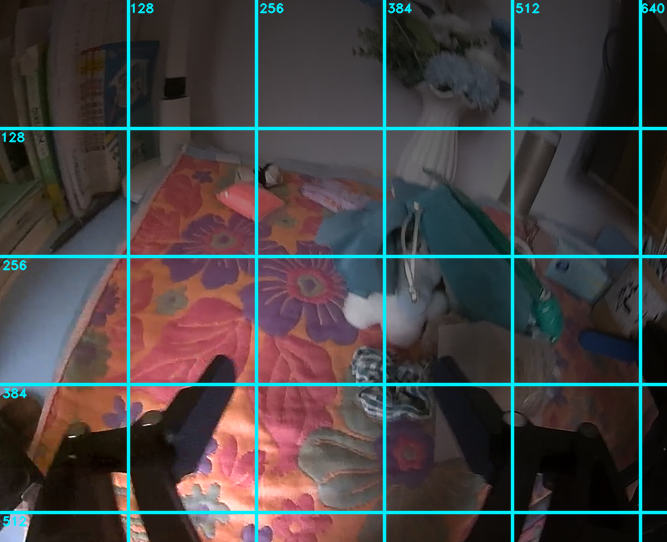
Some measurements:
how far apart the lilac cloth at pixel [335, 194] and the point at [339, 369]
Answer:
0.210m
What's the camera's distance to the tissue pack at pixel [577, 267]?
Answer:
0.298m
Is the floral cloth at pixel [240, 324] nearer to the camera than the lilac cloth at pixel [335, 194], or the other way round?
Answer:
the floral cloth
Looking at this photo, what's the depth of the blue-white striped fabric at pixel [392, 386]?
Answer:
0.144m
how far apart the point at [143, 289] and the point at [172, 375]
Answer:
0.081m
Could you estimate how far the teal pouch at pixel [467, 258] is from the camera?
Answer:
0.177m
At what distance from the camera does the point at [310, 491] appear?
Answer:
0.118m
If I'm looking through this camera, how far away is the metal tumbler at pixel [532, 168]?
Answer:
0.432m
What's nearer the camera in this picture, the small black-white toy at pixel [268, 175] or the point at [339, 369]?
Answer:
the point at [339, 369]
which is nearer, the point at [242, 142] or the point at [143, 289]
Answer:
the point at [143, 289]
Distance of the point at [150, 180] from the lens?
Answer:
0.313m
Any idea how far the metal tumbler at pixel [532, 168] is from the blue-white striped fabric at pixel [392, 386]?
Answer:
0.515m
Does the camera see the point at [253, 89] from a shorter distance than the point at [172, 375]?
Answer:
no
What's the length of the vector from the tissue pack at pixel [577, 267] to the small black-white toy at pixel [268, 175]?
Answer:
0.427m
